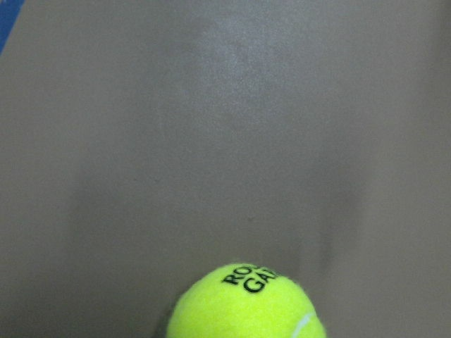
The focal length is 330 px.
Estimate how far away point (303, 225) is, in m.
0.19
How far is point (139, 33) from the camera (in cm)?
17.9
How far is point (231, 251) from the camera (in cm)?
18.0
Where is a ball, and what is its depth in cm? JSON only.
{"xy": [243, 299], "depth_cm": 12.7}
